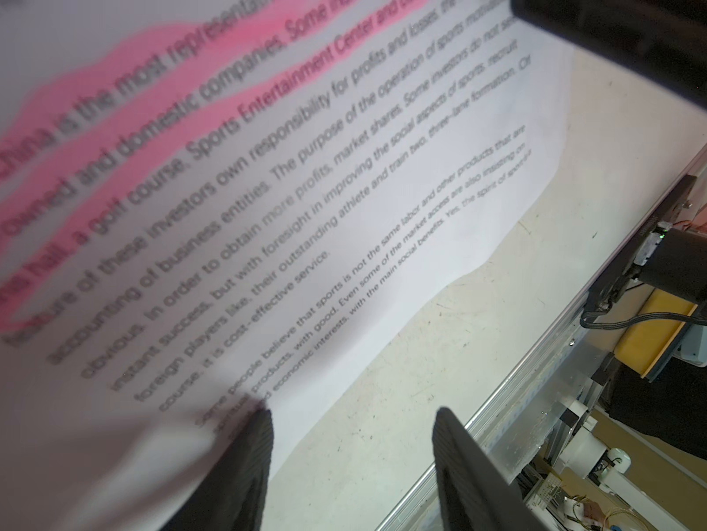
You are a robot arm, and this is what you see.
which is nearer, the point at 417,128 or the point at 422,384
The point at 417,128.
which is nearer, the point at 472,347 or the point at 127,410
The point at 127,410.
which is nearer, the point at 441,355 or the point at 320,240
The point at 320,240.
I want to know how far the point at 176,297 is from the camera.
About 2.5 inches.
What's the spatial distance between the point at 422,384 and the point at 176,297?
About 5.7 inches.
